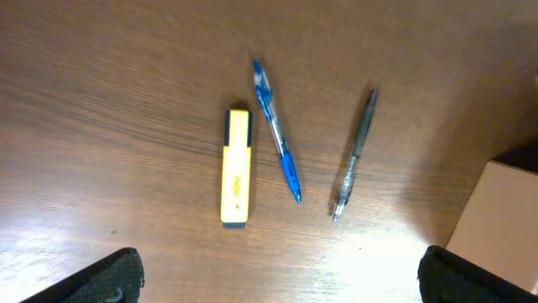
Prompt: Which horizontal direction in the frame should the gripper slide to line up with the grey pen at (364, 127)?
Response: Right.

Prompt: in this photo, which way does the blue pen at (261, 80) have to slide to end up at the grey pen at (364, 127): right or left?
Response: Right.

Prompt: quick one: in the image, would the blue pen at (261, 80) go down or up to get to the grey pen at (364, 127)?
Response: Down.

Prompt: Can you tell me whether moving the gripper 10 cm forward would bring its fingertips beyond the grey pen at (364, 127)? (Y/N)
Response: N.

